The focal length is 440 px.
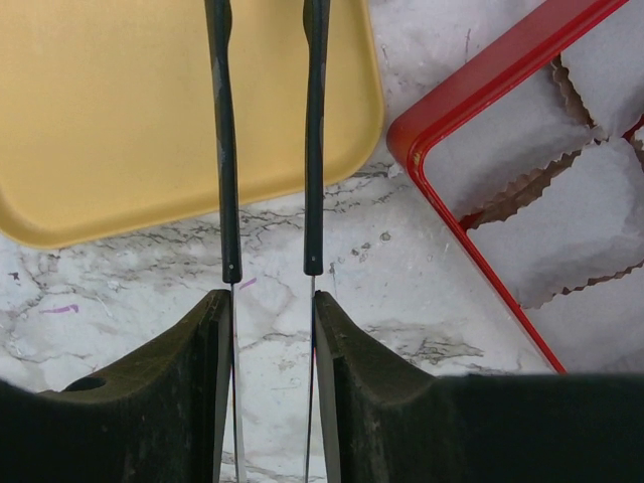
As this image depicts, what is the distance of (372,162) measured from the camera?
0.23 metres

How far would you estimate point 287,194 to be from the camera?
22.2cm

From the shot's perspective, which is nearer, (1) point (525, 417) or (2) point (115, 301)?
(1) point (525, 417)

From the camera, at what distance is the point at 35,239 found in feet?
0.77

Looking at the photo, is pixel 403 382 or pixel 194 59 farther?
pixel 194 59

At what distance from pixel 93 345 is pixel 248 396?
0.351ft

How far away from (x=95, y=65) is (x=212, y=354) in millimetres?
177

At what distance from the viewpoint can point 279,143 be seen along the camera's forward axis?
224 mm

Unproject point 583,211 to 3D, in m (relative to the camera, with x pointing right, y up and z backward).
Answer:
(0.138, 0.016, -0.242)

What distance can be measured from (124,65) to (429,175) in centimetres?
16.3

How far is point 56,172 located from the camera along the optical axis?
22.7 cm

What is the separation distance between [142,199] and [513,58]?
189mm

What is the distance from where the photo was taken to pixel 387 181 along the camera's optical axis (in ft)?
0.78

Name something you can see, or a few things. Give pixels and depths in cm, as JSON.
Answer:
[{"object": "red box", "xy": [503, 62], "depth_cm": 17.5}]

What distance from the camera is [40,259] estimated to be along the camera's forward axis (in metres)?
0.25

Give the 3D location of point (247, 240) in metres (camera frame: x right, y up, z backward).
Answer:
(-0.043, 0.000, -0.248)

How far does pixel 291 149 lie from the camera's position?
0.23 metres

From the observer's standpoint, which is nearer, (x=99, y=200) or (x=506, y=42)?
(x=506, y=42)
